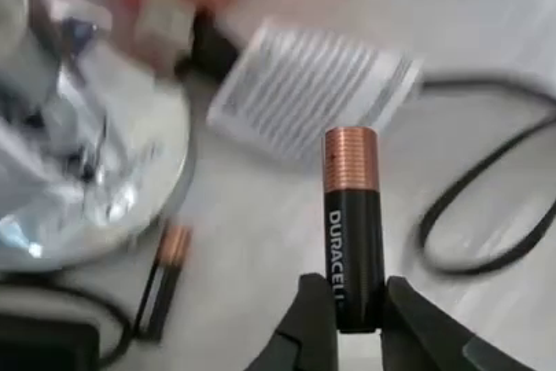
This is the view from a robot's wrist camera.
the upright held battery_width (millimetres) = 13
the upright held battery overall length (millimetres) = 49
